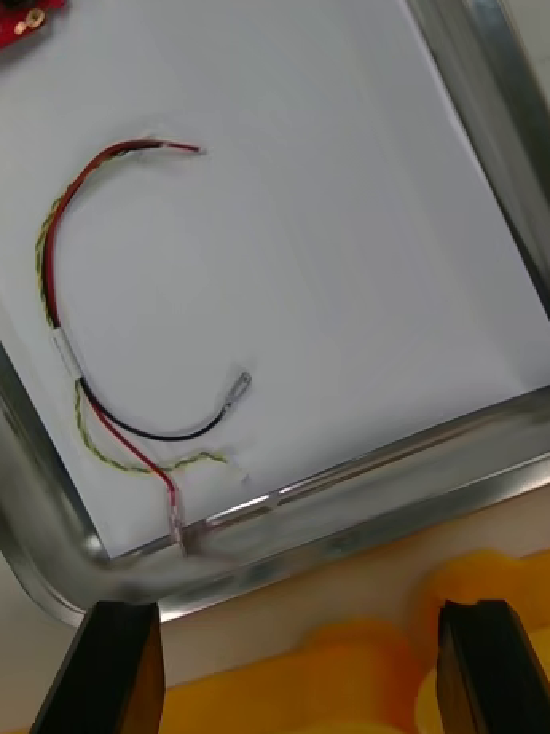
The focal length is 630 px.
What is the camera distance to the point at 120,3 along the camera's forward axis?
23.0cm

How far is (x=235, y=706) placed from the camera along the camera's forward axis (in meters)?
0.272

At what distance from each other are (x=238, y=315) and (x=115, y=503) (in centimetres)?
10.3

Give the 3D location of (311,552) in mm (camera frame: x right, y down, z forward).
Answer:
(14, 70, 244)

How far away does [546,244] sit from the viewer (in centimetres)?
21.3

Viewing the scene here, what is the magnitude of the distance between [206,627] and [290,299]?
160mm

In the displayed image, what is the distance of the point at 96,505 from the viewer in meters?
0.288

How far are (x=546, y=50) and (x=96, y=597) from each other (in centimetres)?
27.8

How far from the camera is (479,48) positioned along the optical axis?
189 millimetres

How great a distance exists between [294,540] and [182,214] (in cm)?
13.4

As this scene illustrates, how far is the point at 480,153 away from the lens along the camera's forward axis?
0.222 meters

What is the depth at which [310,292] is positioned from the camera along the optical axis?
0.247m

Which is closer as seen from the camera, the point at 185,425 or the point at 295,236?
the point at 295,236

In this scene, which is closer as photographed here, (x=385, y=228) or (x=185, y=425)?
(x=385, y=228)

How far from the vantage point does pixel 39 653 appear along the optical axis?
322mm

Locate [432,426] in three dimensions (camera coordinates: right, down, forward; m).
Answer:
(0.063, 0.024, 0.252)

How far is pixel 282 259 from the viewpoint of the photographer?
24.5 cm

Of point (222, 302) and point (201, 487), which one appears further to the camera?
point (201, 487)

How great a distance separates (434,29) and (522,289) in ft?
0.330

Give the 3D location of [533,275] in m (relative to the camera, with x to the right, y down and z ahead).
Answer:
(0.096, -0.034, 0.228)

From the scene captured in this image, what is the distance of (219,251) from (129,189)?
44mm
